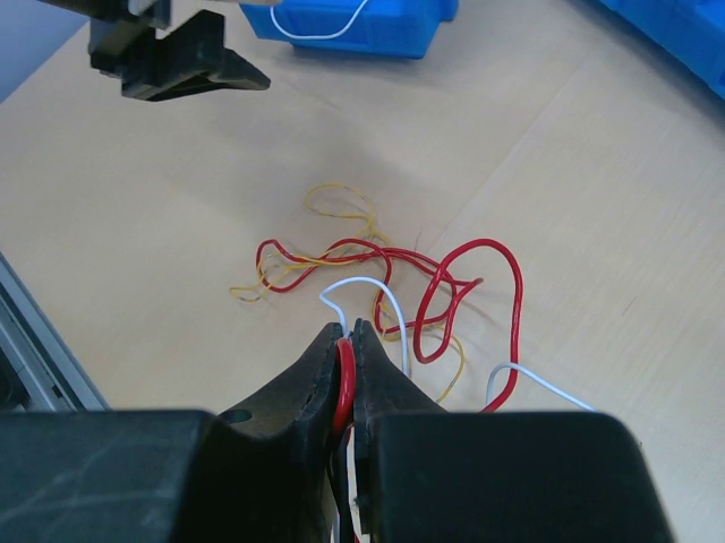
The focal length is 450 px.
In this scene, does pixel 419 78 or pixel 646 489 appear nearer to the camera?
pixel 646 489

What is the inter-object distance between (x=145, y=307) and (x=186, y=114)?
178 millimetres

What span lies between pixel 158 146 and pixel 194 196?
2.94 inches

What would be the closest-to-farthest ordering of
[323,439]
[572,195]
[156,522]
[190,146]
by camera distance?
[156,522]
[323,439]
[572,195]
[190,146]

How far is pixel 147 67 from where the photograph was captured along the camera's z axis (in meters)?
0.205

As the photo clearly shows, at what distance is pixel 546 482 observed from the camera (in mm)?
30

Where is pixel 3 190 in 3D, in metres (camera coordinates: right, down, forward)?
(-0.341, -0.080, 0.418)

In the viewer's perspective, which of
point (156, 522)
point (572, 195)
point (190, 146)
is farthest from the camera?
point (190, 146)

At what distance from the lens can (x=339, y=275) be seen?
29.3cm

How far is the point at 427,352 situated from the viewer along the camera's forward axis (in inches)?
10.20

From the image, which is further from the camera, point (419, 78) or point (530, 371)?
point (419, 78)

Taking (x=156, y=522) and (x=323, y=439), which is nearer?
(x=156, y=522)

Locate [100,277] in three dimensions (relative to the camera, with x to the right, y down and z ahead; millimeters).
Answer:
(-206, 2, 346)

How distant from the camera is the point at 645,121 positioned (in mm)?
278

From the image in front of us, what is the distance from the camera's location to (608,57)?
0.303m

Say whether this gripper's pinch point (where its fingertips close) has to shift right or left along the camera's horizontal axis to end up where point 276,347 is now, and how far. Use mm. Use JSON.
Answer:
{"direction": "left", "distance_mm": 51}

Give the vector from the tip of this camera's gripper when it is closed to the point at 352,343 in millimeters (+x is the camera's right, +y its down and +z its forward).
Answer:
(2, 0, -26)

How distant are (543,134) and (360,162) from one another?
0.409 feet

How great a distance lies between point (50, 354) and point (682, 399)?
1.339 ft

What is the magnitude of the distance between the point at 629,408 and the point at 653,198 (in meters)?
0.123

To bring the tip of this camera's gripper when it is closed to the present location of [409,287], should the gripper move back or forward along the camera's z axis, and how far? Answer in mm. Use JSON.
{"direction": "forward", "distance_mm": 128}

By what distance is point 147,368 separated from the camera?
0.304 meters

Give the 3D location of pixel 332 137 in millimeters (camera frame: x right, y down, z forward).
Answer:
(-24, -104, 339)

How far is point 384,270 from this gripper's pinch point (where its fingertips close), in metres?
0.139

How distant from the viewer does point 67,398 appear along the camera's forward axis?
0.312 meters

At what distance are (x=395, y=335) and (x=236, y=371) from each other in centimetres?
10.6

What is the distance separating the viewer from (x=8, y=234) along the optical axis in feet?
1.290
